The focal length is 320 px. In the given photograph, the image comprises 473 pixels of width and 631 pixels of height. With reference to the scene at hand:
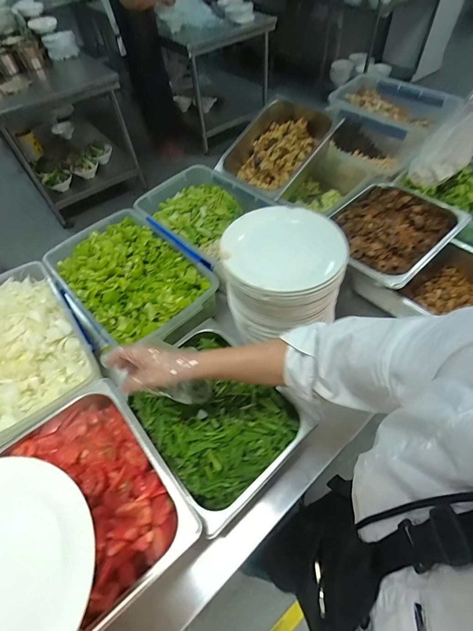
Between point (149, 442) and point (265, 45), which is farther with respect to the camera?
point (265, 45)

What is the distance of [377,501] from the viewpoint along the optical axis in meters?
0.279

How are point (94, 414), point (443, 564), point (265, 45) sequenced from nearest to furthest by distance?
1. point (443, 564)
2. point (94, 414)
3. point (265, 45)

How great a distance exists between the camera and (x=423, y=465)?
0.250 meters

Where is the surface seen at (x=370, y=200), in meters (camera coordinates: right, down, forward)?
(0.325, -0.278, 0.767)

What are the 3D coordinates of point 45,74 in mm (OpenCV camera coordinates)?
(-1053, -1333, 1749)

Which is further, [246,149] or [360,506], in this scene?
[246,149]

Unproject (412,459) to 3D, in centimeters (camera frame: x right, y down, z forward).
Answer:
(14.7, 12.0, 26.4)

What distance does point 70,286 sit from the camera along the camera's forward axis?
74.8cm

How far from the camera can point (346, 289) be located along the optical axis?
82.0 centimetres

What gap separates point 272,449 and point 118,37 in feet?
7.699

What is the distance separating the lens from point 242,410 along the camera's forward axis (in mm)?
606

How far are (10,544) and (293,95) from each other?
194.6cm

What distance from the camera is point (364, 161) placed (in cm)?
84.6

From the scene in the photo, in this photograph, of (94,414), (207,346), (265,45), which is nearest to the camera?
(94,414)

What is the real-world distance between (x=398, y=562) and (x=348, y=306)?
0.657 m

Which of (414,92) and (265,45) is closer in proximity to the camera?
(414,92)

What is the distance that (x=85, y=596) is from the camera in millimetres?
315

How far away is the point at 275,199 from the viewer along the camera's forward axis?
848mm

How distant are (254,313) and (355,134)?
66.3 centimetres

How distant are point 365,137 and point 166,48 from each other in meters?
1.568

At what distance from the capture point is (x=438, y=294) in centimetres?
75.5

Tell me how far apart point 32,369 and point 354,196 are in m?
0.851
